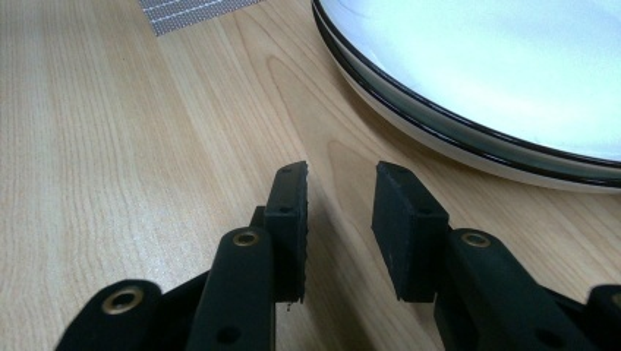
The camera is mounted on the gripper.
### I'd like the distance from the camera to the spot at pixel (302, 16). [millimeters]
approx. 170 mm

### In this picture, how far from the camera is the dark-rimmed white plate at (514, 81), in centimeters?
approx. 12.7 cm

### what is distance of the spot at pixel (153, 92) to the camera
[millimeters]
approx. 145 mm

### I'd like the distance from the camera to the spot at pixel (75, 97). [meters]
approx. 0.146 m

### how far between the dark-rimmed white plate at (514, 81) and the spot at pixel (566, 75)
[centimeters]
approx. 2.0 cm

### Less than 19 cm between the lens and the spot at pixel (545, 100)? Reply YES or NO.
YES

